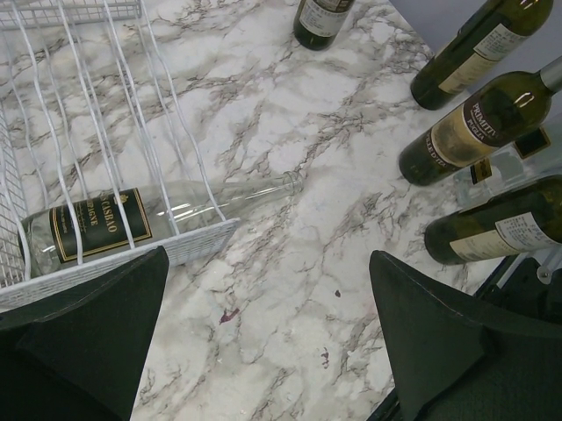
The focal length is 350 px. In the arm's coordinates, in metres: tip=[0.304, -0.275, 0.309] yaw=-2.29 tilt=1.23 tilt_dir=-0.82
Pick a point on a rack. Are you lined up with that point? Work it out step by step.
Rack: at (38, 104)
Spot straight below the gripper: (214, 308)
Offset right in the picture ≈ -0.234 m
Offset up in the picture ≈ 0.242 m
Picture right, in the arm's axes = (cos(yaw), sin(yaw)) = (cos(-2.29), sin(-2.29)) = (-0.659, -0.752)
Picture up, in the arm's axes = (-sin(yaw), cos(yaw)) = (0.752, -0.659)
Move = offset right · picture right + offset up · picture up = -0.234 · (-0.659, -0.752) + 0.242 · (0.752, -0.659) = (0.336, 0.016) m
New position = tip + move = (0.304, -0.275) + (0.336, 0.016) = (0.640, -0.259) m
Distance to move = √(0.336² + 0.016²) = 0.336 m
Lined up (within 0.02 m)? 0.336 ≥ 0.02, so no
